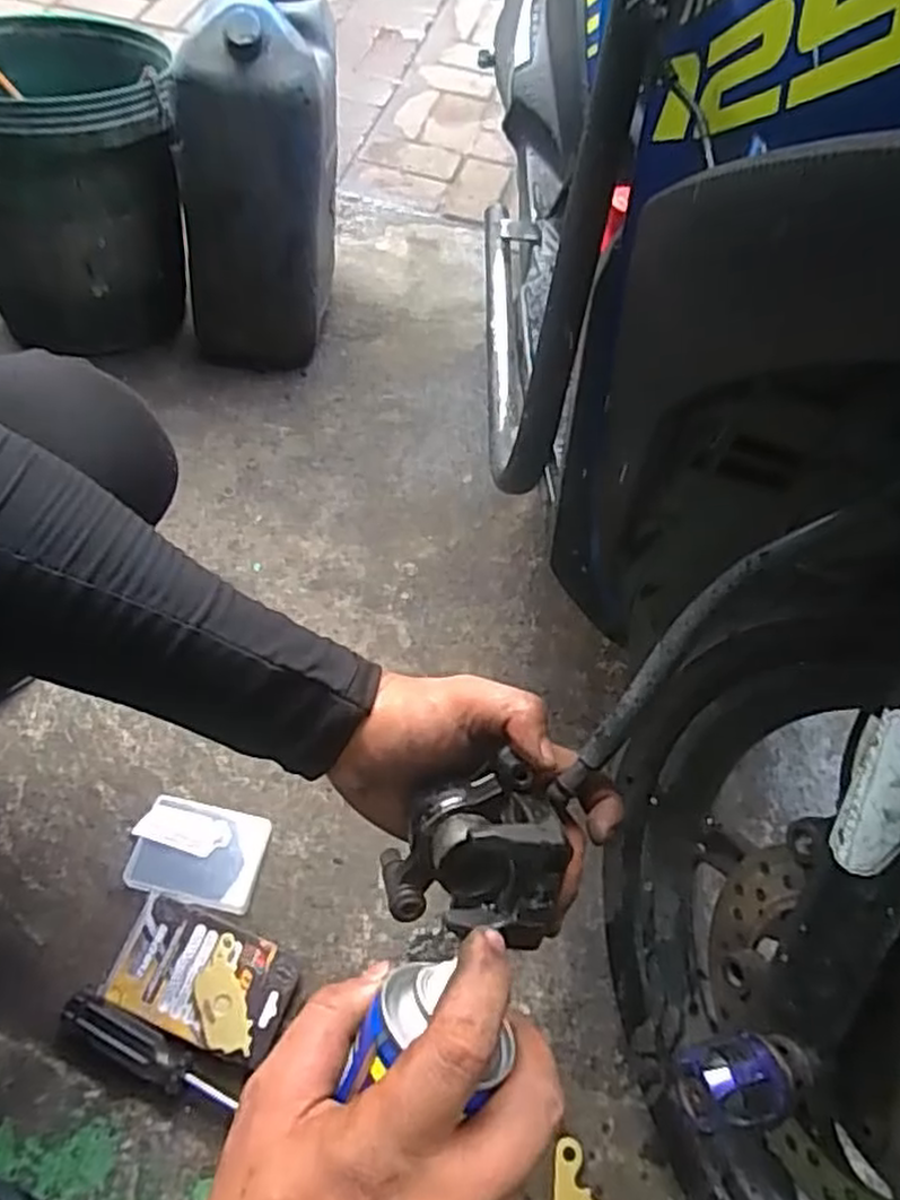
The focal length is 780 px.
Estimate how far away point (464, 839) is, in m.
0.327
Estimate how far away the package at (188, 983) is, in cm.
60.4
